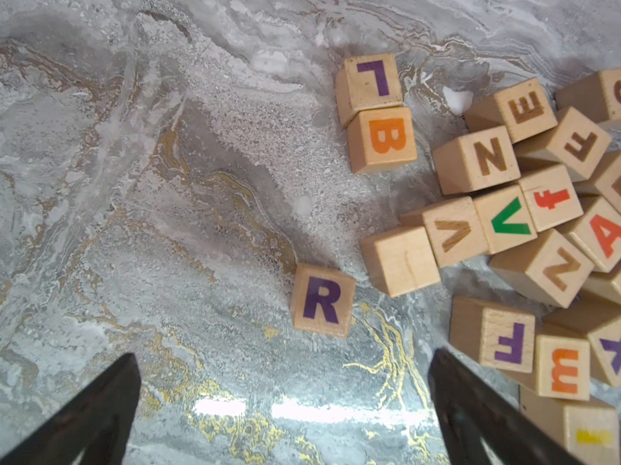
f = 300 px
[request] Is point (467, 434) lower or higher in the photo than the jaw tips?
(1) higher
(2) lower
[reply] (2) lower
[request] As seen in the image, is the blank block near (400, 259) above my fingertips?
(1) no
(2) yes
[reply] (2) yes
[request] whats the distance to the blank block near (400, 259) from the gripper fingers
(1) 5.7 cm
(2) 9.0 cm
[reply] (2) 9.0 cm
